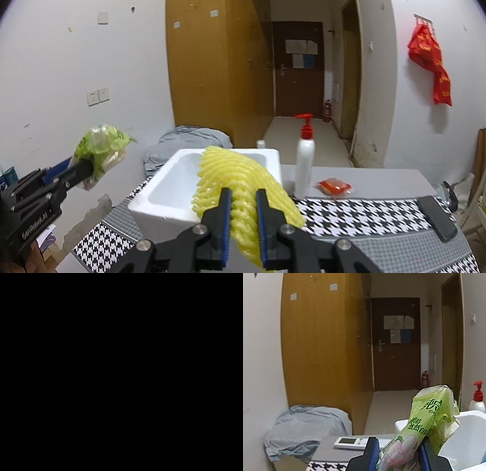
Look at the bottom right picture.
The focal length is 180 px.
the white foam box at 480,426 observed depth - 0.28 meters
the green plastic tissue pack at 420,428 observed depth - 0.10 meters
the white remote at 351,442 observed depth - 0.52 meters
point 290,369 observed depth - 1.51 meters
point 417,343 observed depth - 3.82 meters
